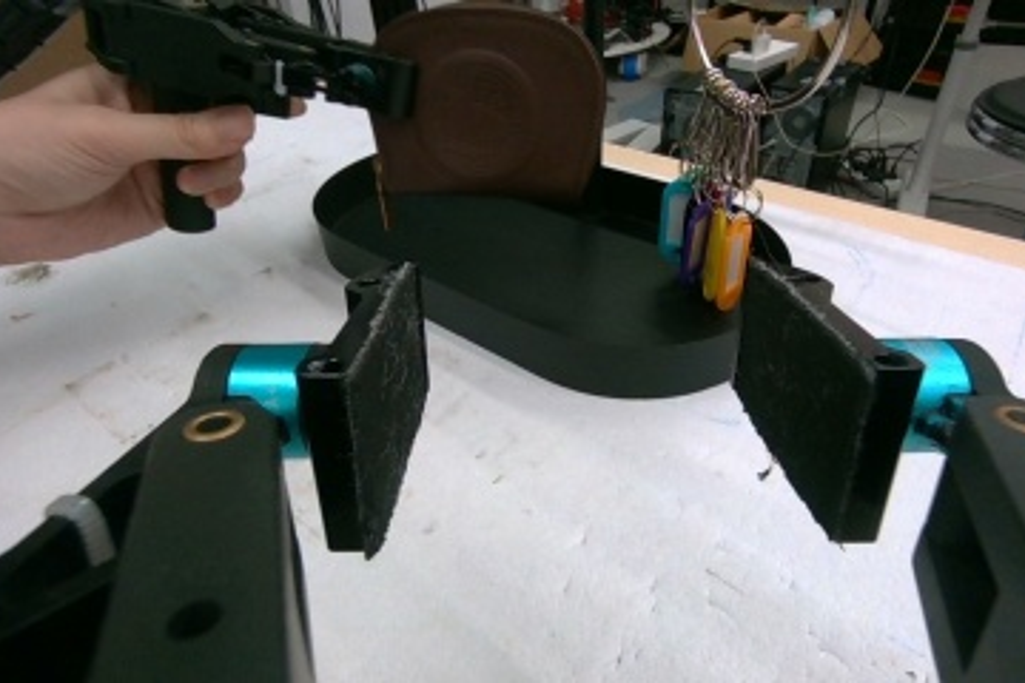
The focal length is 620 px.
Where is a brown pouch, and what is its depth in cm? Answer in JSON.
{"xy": [499, 132], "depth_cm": 28.1}
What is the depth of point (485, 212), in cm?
41.9
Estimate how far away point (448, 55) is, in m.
0.27
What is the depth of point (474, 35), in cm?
26.5
